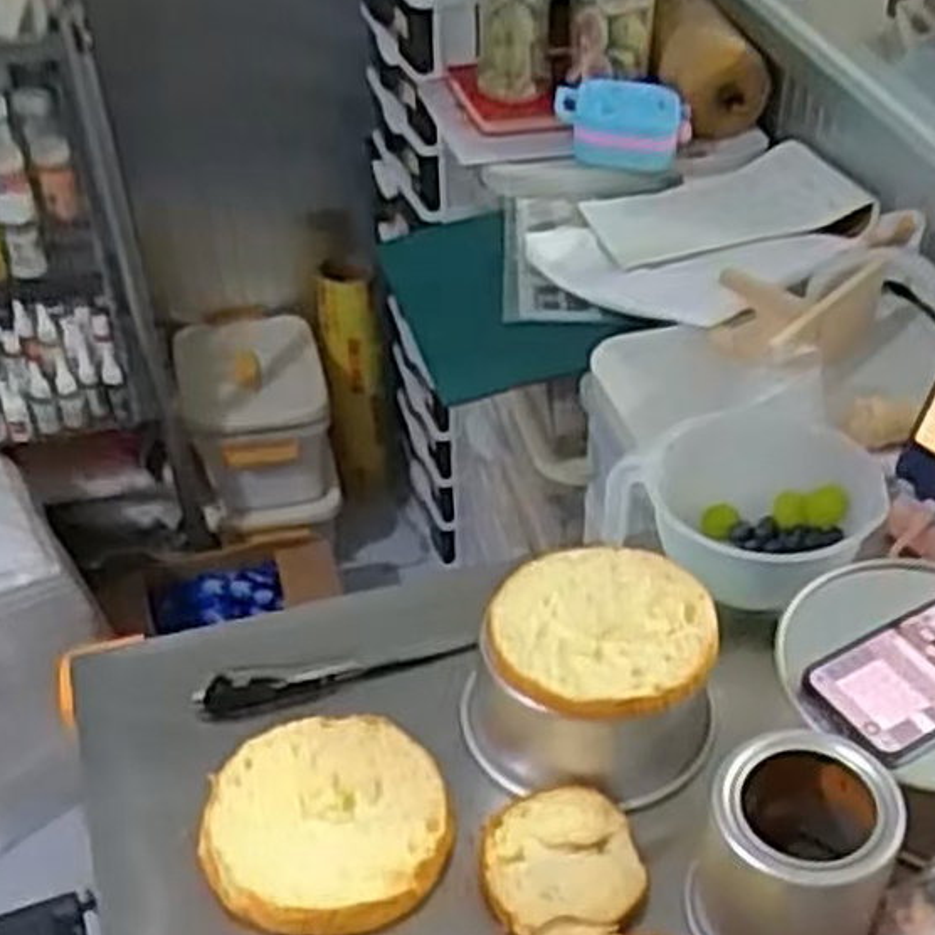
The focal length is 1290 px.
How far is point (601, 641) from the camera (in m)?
0.757
